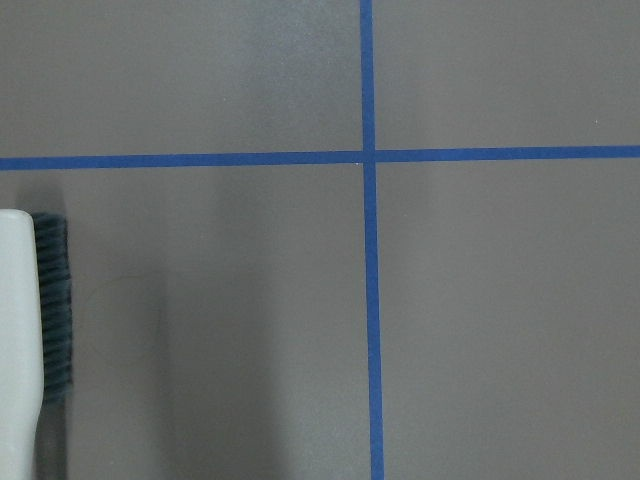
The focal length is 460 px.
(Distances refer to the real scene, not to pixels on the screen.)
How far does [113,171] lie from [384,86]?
0.745 ft

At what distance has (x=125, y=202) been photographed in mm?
367

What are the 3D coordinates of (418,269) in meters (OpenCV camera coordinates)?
(0.077, 0.024, 0.365)

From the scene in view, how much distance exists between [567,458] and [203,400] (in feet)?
0.939

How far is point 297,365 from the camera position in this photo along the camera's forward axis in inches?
14.20

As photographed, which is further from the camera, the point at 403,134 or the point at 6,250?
the point at 403,134

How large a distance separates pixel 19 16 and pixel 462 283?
417 millimetres

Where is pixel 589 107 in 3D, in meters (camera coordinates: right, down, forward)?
(0.217, -0.106, 0.373)

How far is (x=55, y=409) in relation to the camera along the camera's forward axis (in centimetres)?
35.8

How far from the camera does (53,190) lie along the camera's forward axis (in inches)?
14.43

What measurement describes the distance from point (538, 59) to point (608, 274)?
0.596ft

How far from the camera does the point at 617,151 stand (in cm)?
37.1

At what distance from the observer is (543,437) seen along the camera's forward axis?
1.177 feet

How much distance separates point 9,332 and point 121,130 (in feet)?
0.553

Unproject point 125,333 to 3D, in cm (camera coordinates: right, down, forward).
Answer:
(-15.3, 7.4, 36.2)

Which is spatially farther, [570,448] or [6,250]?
[570,448]

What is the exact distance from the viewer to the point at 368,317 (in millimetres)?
363

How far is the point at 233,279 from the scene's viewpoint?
364mm

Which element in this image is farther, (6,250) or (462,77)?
(462,77)

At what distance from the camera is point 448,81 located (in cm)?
37.3

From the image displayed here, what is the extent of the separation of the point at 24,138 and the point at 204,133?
0.471 ft
